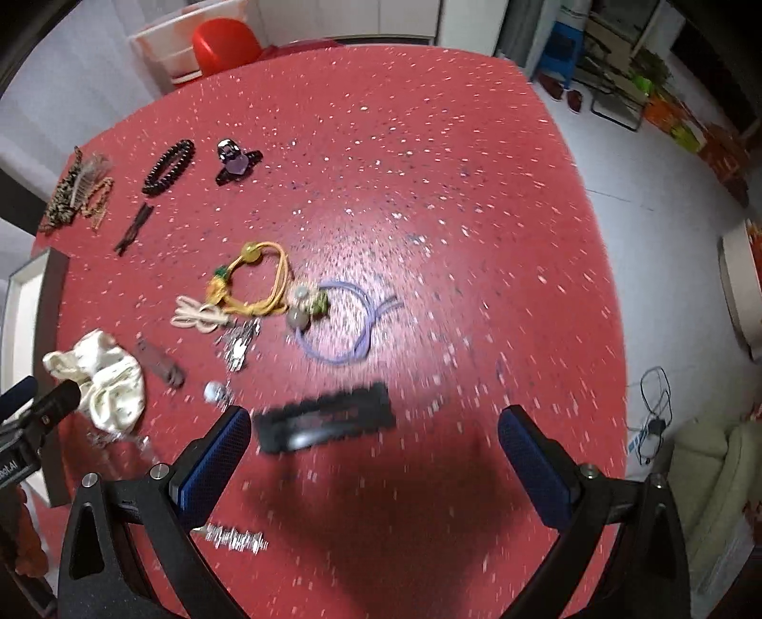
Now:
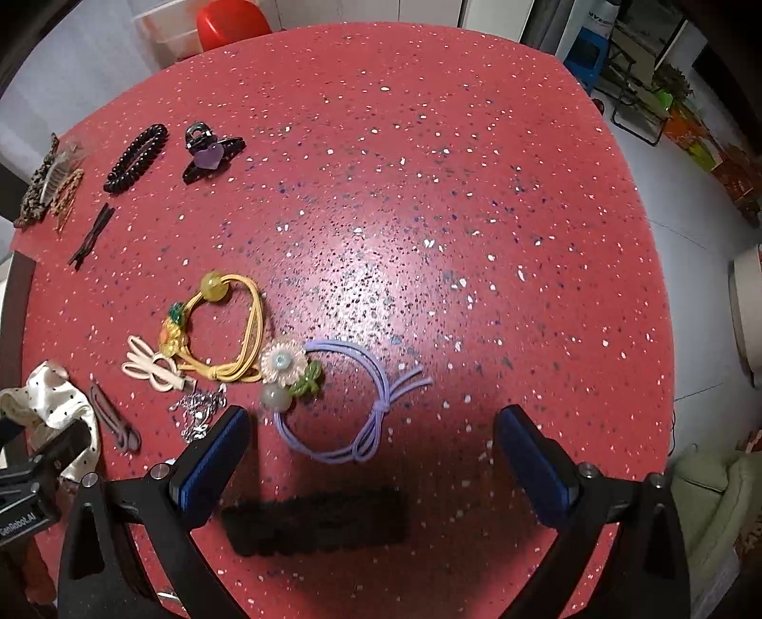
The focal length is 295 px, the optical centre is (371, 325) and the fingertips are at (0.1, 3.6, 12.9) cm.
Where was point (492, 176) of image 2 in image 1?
[444, 167]
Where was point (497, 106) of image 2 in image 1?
[451, 113]
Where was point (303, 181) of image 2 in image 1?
[308, 180]
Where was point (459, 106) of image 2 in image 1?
[421, 117]
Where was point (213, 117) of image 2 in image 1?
[232, 134]
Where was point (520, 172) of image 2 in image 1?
[467, 162]
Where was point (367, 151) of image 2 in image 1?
[352, 157]
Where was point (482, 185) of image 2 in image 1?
[435, 174]
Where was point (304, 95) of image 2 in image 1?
[303, 116]
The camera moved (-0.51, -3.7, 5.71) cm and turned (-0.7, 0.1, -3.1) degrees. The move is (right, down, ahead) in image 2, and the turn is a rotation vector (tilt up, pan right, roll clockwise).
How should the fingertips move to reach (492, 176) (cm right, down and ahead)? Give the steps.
Same point in image 1: (444, 167)
Lens distortion: too large to triangulate
Depth ≈ 13.5 cm
Right of the camera ≈ 6.6 cm
Down from the camera ≈ -8.1 cm
Offset = (right, down, depth) - fingertips = (6.6, -8.1, 13.5) - (0.1, 3.6, 12.9) = (6.5, -11.7, 0.6) cm
Would the fingertips close on that exact spot? no
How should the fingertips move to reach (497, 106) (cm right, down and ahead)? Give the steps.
Same point in image 1: (451, 113)
Lens distortion: too large to triangulate
Depth ≈ 14.8 cm
Right of the camera ≈ 8.7 cm
Down from the camera ≈ -15.3 cm
Offset = (right, down, depth) - fingertips = (8.7, -15.3, 14.8) - (0.1, 3.6, 12.9) = (8.6, -18.9, 1.9) cm
Would the fingertips close on that exact spot? no
